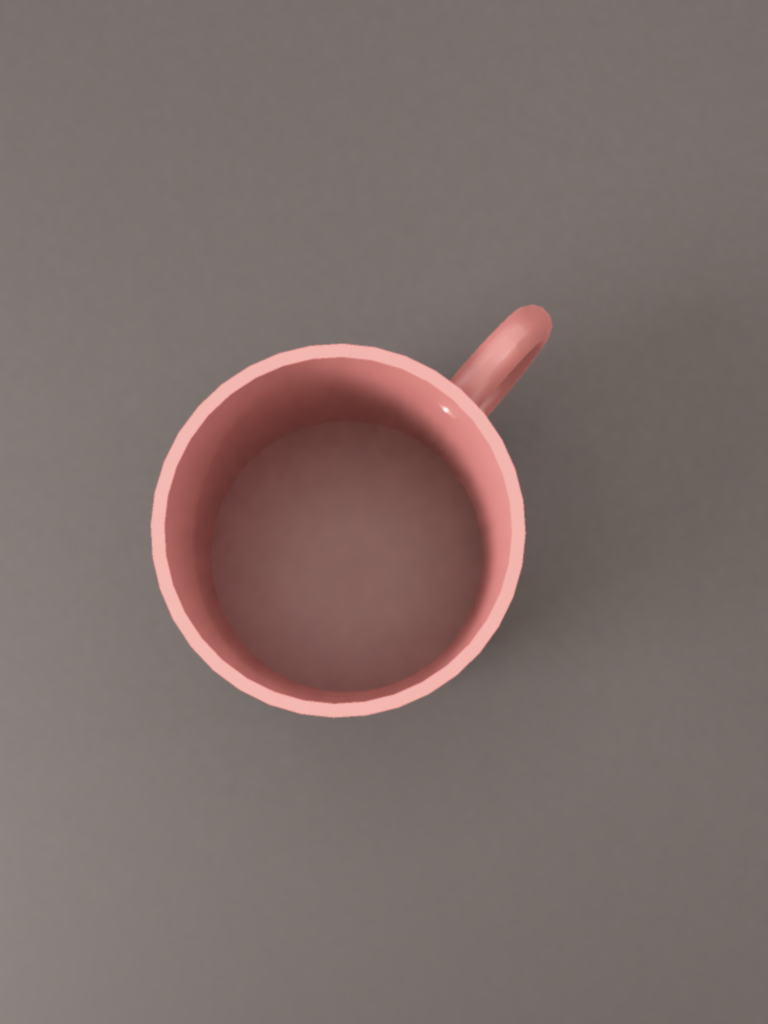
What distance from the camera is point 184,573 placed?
0.424 metres

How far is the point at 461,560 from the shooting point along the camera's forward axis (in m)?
0.503

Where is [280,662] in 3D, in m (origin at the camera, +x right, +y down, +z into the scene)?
(-0.030, 0.044, 0.500)

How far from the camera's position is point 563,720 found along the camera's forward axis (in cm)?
50.3

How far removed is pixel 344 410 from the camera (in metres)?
0.484

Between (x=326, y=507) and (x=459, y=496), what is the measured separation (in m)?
0.039

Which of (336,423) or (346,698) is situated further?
(336,423)

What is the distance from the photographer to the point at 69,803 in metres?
0.501

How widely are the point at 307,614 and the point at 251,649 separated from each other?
0.019 meters

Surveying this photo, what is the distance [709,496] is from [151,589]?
166mm

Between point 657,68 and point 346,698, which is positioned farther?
point 657,68

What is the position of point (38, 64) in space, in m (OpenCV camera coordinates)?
(-0.104, -0.134, 0.518)

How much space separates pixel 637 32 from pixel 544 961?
0.908ft

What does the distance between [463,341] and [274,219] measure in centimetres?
6.7

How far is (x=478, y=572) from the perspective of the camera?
502mm

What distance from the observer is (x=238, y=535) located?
0.503m

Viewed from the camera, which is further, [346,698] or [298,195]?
[298,195]

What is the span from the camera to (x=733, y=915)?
499 mm

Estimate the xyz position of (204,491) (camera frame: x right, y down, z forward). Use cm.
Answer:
(-4.8, -0.5, 45.7)

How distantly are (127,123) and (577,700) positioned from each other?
0.714ft

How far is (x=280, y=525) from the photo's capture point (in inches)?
19.81
